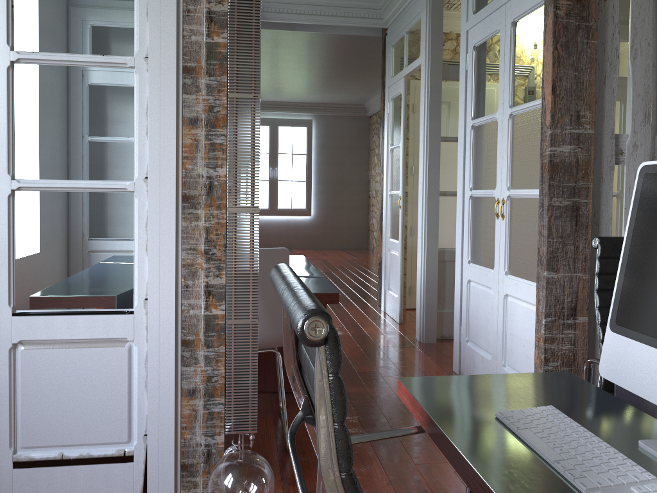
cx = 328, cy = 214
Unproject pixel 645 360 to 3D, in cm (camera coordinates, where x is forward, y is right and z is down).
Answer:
(98, 55, 25)

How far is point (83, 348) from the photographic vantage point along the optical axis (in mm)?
1988

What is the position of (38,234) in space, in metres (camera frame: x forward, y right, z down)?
(1.95, -1.00, 0.07)

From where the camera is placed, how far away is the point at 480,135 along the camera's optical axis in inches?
134

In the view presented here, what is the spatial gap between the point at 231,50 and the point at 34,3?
677 millimetres

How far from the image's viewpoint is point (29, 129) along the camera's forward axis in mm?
1938

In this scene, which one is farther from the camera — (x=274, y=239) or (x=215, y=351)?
(x=274, y=239)

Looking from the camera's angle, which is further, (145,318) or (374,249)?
(374,249)

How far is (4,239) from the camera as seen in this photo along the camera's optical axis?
1924mm

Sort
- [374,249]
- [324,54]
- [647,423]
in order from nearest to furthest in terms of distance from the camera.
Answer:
[647,423] < [324,54] < [374,249]

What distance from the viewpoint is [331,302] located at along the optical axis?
9.26 feet

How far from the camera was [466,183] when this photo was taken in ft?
11.7

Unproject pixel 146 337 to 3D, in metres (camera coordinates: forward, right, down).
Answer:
(2.01, -0.64, 0.43)

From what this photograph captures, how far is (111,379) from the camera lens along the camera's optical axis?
6.58 ft

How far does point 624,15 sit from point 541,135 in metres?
3.36

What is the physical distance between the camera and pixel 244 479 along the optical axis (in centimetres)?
179

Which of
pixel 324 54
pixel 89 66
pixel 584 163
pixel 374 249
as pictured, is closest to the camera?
pixel 89 66

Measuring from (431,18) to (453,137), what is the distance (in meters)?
0.92

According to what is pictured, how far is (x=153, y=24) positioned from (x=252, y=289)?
979mm

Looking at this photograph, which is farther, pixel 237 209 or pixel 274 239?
pixel 274 239

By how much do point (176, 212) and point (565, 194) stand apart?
142cm

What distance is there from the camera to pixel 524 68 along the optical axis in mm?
2868

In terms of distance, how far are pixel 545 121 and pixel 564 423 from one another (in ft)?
4.52
